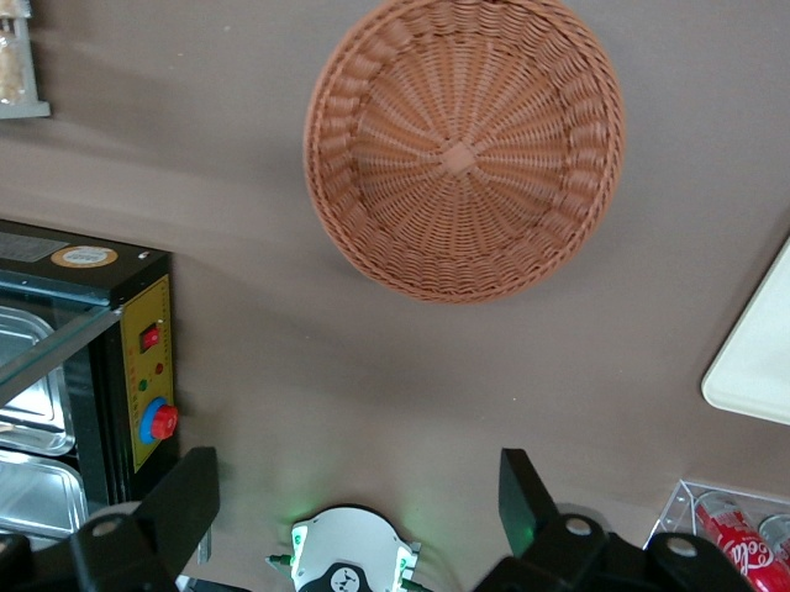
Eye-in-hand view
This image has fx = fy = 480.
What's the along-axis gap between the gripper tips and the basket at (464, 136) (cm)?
34.3 cm.
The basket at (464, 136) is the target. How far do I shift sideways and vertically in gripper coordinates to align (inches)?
3.2 in to the right, 6.4 in up.
